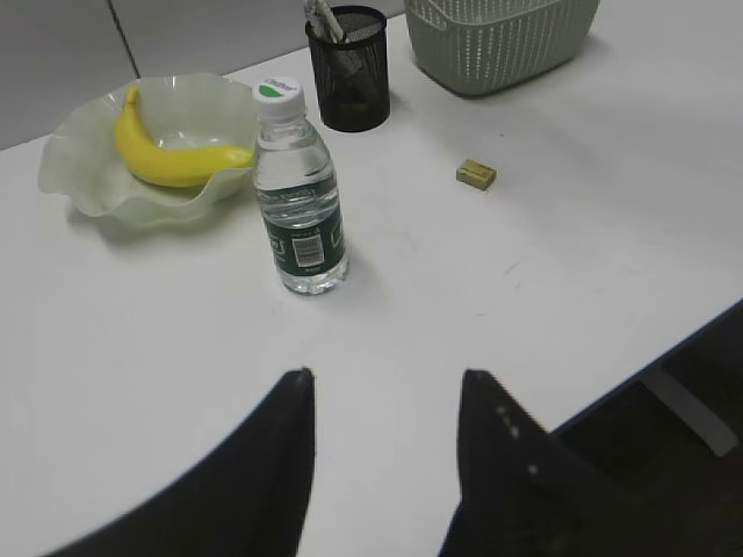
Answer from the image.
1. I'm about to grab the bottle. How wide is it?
approx. 2.1 inches
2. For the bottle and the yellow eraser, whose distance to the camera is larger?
the yellow eraser
